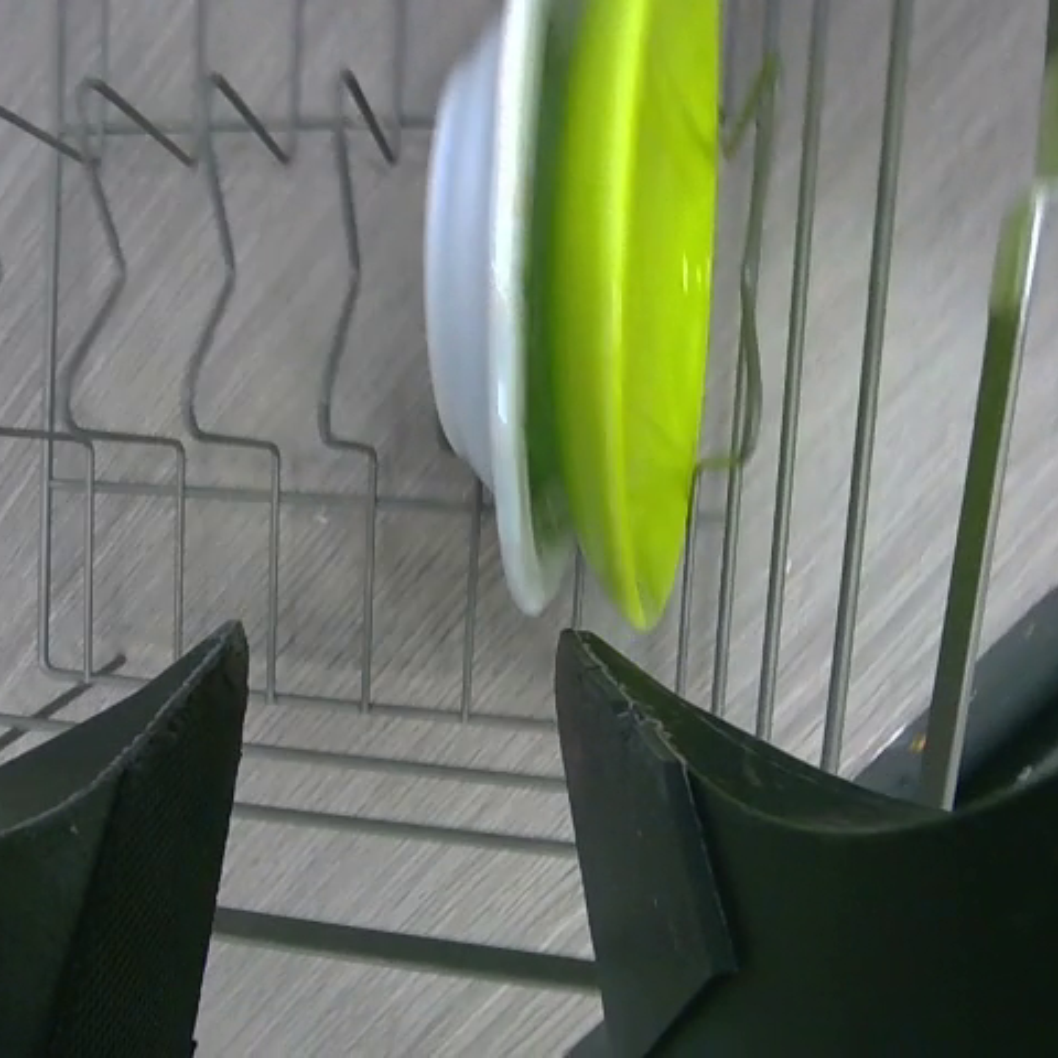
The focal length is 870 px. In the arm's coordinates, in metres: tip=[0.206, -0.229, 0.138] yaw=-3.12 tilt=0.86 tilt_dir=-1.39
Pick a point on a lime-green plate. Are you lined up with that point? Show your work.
Lime-green plate: at (635, 164)
Going straight down, the gripper lands at: (485, 579)
Offset right in the image ≈ 0.036 m
Offset up in the image ≈ 0.071 m
Image right, in the arm's axes = (cos(yaw), sin(yaw)) = (cos(-3.12), sin(-3.12)) = (-1.000, -0.022)
Image up, in the arm's axes = (-sin(yaw), cos(yaw)) = (0.022, -1.000)
Move = offset right · image right + offset up · image up = 0.036 · (-1.000, -0.022) + 0.071 · (0.022, -1.000) = (-0.034, -0.072) m
Target = tip + move = (0.206, -0.229) + (-0.034, -0.072) = (0.172, -0.301) m
Distance to move = √((-0.034)² + (-0.072)²) = 0.080 m
Lined up (within 0.02 m)? 0.080 ≥ 0.02, so no
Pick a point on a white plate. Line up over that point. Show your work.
White plate: at (499, 93)
Going straight down, the gripper lands at: (485, 579)
Offset right in the image ≈ 0.017 m
Offset up in the image ≈ 0.080 m
Image right, in the arm's axes = (cos(yaw), sin(yaw)) = (cos(-3.12), sin(-3.12)) = (-1.000, -0.022)
Image up, in the arm's axes = (-sin(yaw), cos(yaw)) = (0.022, -1.000)
Move = offset right · image right + offset up · image up = 0.017 · (-1.000, -0.022) + 0.080 · (0.022, -1.000) = (-0.015, -0.080) m
Target = tip + move = (0.206, -0.229) + (-0.015, -0.080) = (0.191, -0.309) m
Distance to move = √((-0.015)² + (-0.080)²) = 0.081 m
Lined up before the move (within 0.02 m)? 0.081 ≥ 0.02, so no
